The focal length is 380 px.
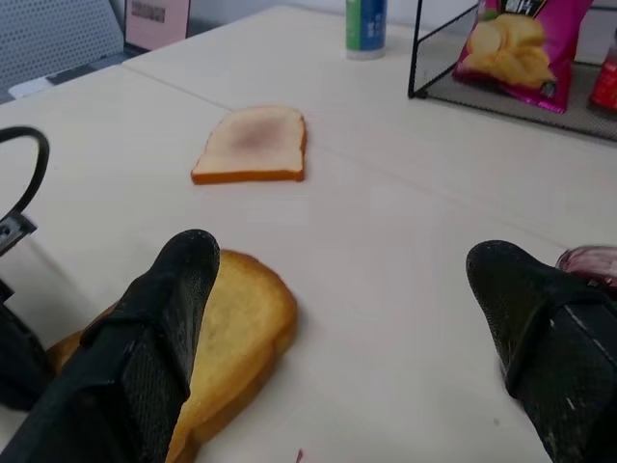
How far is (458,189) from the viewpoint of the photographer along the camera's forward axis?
0.333 m

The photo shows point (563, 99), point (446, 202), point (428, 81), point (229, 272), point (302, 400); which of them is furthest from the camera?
point (428, 81)

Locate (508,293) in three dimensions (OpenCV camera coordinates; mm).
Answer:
(44, 13, 82)

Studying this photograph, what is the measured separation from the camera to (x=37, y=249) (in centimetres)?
32.0

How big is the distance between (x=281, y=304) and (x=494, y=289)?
0.160 metres

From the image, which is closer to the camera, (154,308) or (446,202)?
(154,308)

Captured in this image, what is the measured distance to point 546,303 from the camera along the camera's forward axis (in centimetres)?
6.9

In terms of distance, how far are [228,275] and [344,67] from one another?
419 millimetres

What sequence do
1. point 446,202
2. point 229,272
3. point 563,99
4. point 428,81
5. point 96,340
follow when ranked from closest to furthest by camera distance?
point 96,340
point 229,272
point 446,202
point 563,99
point 428,81

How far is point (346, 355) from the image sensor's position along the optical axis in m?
0.225

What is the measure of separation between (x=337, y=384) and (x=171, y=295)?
164 millimetres

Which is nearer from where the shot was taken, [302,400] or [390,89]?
[302,400]

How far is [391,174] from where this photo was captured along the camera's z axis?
0.355 metres

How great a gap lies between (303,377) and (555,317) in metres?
0.170

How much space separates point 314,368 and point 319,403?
0.021 m

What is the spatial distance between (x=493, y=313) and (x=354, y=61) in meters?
0.554

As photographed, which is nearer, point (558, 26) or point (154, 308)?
point (154, 308)

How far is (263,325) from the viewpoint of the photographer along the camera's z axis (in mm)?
223

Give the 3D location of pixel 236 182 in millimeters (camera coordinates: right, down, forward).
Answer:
(-66, -47, 362)

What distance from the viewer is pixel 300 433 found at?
0.635 feet

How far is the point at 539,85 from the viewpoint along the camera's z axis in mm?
410

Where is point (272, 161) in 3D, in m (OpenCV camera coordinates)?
(-0.032, -0.067, 0.361)

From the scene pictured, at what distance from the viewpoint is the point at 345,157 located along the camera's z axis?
382 mm
